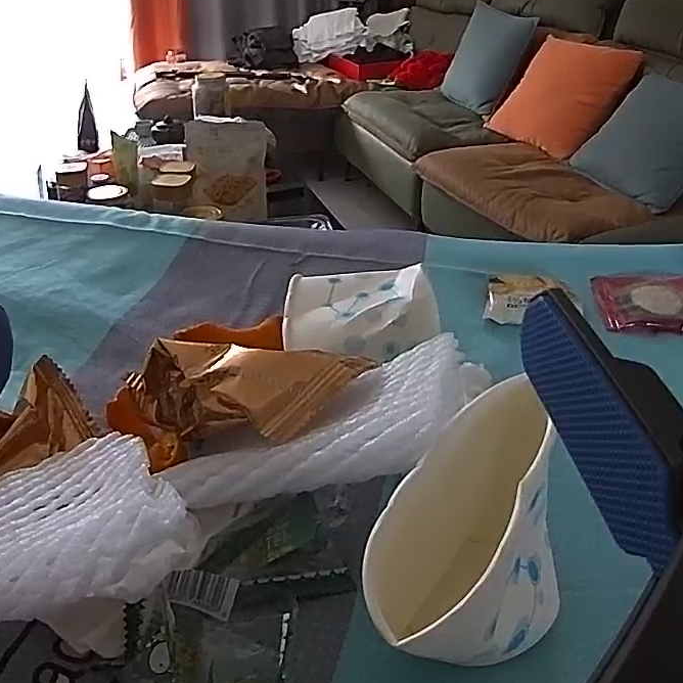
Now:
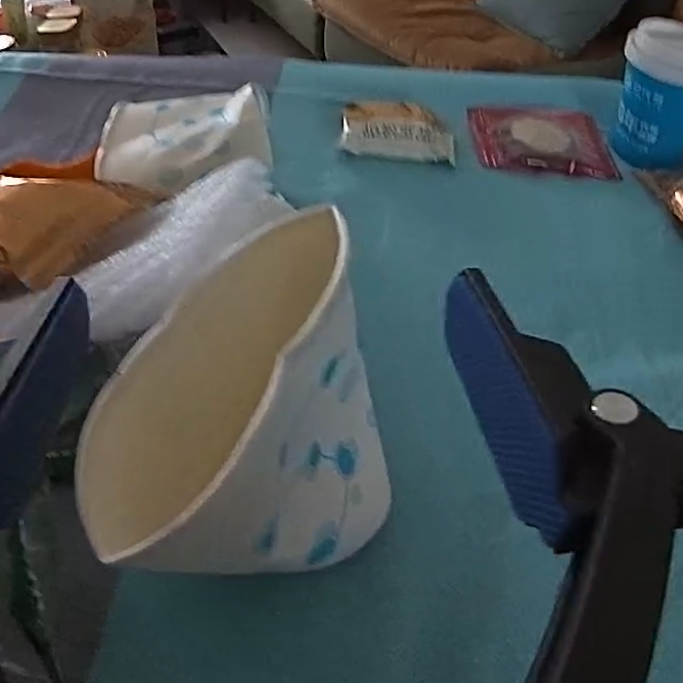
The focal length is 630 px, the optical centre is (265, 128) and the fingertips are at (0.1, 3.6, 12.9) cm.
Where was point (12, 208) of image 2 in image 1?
[250, 372]
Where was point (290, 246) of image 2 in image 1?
[502, 409]
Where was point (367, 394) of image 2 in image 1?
[545, 522]
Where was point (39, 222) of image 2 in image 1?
[277, 385]
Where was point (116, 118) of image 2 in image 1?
[293, 289]
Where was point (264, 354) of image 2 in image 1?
[496, 490]
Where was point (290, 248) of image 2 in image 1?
[502, 410]
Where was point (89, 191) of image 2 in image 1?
[318, 360]
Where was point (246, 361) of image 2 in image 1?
[475, 497]
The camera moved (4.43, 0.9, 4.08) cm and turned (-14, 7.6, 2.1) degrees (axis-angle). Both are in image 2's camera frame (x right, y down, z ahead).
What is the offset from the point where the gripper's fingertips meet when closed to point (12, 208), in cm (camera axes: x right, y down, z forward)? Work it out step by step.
In image 1: (250, 372)
Lens distortion: too large to triangulate
Depth by eye: about 18.1 cm
Right of the camera: about -7.8 cm
Down from the camera: about 2.4 cm
From the fingertips = (right, down, depth) - fingertips = (-7.8, 2.4, 18.1) - (0.1, 3.6, 12.9) = (-7.9, -1.2, 5.2) cm
Between the fingers? no
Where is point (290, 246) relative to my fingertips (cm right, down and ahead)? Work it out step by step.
In image 1: (502, 409)
Lens distortion: too large to triangulate
Depth by eye: about 14.5 cm
Right of the camera = (x - centre x) * depth / focal length = (290 - 265) * 14.5 / 630 = 0.6 cm
Down from the camera = (y - centre y) * depth / focal length = (246 - 128) * 14.5 / 630 = 2.7 cm
From the fingertips = (right, down, depth) - fingertips = (0.6, 2.7, 14.5) - (0.1, 3.6, 12.9) = (0.5, -0.9, 1.6) cm
Between the fingers? no
